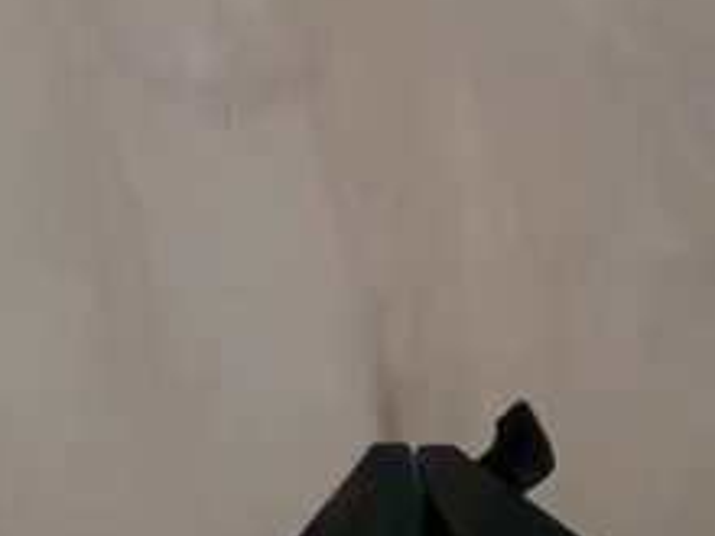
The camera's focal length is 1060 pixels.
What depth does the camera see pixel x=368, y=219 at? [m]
0.258 m.
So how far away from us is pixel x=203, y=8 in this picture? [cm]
26.8 cm.
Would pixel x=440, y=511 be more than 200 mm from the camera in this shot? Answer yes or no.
No.
